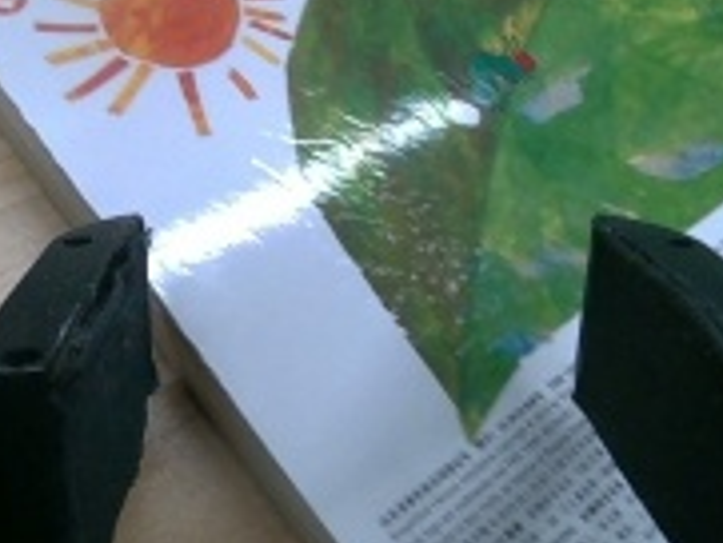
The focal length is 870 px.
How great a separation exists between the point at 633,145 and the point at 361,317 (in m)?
0.057

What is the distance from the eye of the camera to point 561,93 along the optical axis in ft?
0.475

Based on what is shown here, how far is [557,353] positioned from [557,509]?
0.022 meters

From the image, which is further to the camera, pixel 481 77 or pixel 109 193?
pixel 481 77

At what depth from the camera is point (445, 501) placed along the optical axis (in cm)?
10.7

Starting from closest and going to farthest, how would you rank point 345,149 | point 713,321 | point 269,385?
point 713,321 < point 269,385 < point 345,149

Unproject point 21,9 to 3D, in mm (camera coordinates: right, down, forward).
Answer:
(-53, -41, 129)

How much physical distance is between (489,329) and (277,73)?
2.02 inches

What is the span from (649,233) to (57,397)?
0.198ft

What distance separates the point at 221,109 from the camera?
0.422ft

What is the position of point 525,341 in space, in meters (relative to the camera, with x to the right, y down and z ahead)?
(0.022, 0.009, 0.121)

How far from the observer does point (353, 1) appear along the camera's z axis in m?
0.145

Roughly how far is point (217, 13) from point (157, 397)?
63 mm

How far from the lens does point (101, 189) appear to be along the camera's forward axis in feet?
0.385

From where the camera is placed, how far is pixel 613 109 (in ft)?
0.478

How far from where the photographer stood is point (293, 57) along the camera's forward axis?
13.7 cm

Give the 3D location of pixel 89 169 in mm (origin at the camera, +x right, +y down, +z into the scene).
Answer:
(-38, -14, 118)

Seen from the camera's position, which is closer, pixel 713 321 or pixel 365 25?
pixel 713 321

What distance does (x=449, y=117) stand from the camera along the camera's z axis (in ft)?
0.450

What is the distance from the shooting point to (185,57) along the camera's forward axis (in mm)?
132

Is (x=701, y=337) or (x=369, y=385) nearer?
(x=701, y=337)

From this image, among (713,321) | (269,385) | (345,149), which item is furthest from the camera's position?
(345,149)

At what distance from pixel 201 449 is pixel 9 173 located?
2.03 inches
